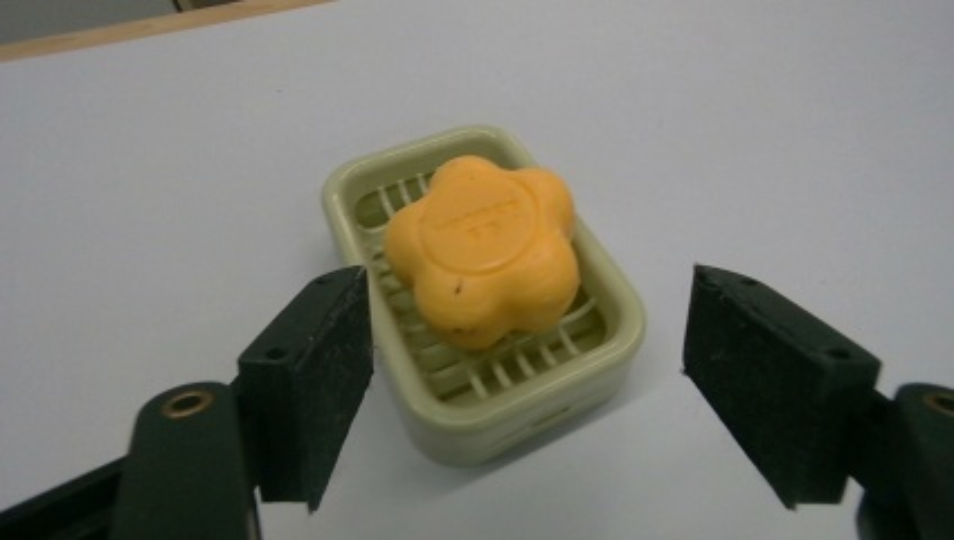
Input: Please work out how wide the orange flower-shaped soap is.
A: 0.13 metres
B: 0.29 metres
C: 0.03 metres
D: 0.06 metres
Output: D
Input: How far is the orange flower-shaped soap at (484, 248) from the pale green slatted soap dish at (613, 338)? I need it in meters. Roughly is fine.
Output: 0.05 metres
